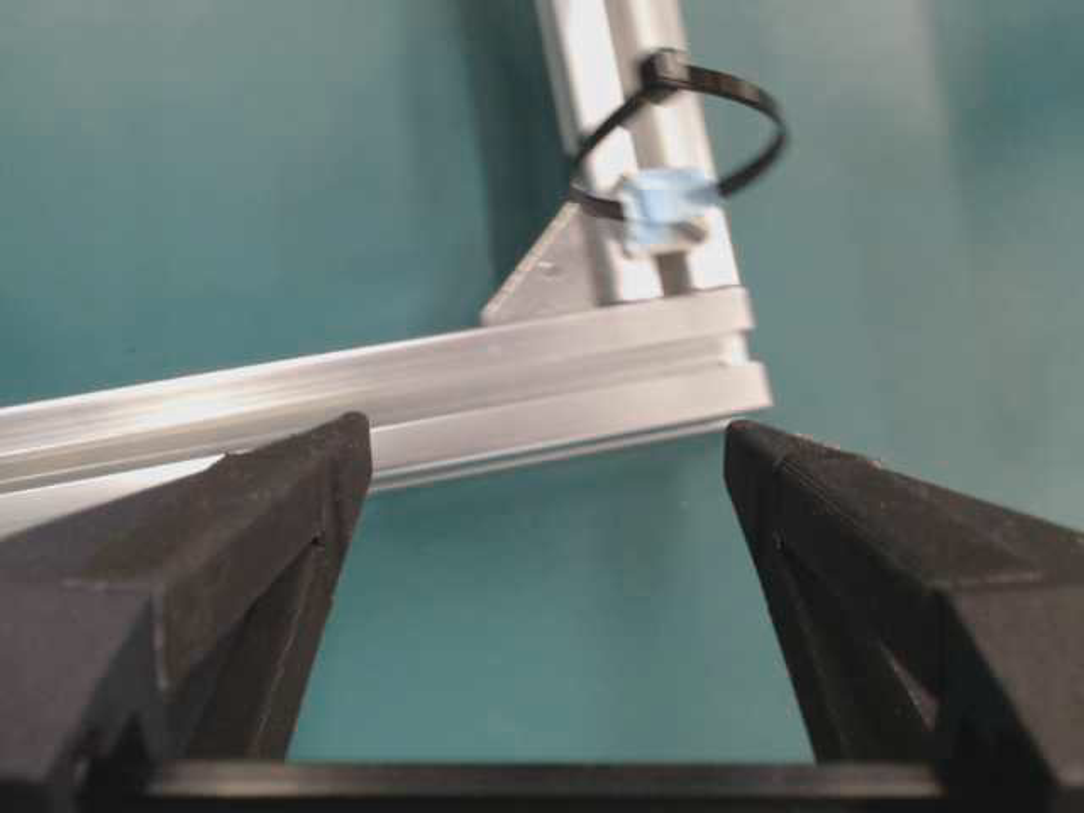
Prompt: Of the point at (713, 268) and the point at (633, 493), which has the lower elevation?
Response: The point at (633, 493) is lower.

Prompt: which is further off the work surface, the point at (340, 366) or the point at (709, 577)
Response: The point at (340, 366) is higher.

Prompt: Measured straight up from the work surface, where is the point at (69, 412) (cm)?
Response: Its height is 2.3 centimetres.

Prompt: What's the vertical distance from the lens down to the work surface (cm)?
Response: It's 26.2 centimetres up.

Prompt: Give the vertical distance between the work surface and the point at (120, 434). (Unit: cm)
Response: It's 2.2 centimetres up.

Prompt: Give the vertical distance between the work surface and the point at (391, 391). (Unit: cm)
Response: It's 2.6 centimetres up.

